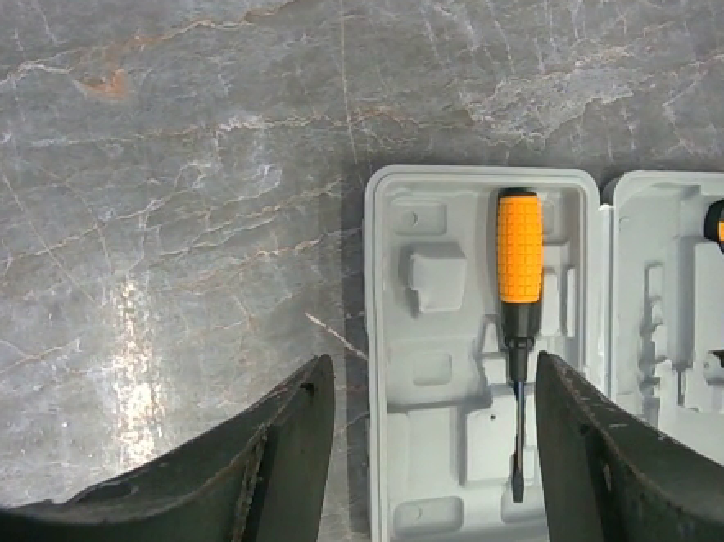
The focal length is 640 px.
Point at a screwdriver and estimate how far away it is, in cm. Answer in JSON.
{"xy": [518, 203], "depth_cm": 31.7}
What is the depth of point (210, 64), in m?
0.292
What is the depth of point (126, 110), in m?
0.283
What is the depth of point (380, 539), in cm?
31.1
